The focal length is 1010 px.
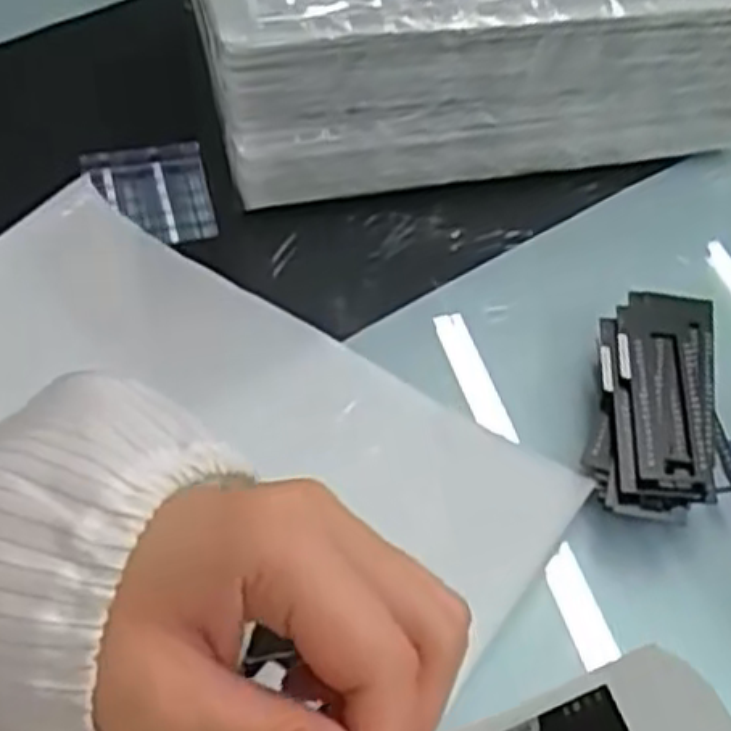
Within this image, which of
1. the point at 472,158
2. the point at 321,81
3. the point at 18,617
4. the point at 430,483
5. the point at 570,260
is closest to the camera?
the point at 18,617

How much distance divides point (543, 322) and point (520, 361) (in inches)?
1.26

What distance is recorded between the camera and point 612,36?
1.472 feet

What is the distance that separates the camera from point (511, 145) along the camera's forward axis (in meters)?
0.480

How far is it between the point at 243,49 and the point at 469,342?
22.3 centimetres

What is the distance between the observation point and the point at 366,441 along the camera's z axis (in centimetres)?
38.1

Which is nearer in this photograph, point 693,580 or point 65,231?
point 693,580

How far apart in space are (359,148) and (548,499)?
0.197 meters

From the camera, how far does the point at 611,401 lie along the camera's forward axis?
1.256 ft

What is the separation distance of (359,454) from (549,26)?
20.8 cm

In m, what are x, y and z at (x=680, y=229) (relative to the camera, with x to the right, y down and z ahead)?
(0.172, -0.074, 0.539)

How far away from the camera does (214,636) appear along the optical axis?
0.225 metres

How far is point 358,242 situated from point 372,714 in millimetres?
309

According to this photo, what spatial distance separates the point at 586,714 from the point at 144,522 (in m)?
0.108

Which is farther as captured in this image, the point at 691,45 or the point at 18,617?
the point at 691,45

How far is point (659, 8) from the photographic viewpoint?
0.455 meters

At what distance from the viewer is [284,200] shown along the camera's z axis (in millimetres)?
481

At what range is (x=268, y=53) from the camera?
0.423 metres

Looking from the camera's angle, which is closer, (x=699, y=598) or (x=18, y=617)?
(x=18, y=617)

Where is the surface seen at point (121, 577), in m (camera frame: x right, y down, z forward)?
(-0.053, 0.047, 0.225)

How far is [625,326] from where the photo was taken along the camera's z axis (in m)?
0.399

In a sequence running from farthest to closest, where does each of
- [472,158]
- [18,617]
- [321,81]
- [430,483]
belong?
[472,158]
[321,81]
[430,483]
[18,617]

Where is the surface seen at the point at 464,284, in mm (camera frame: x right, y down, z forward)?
(54, -44, 540)
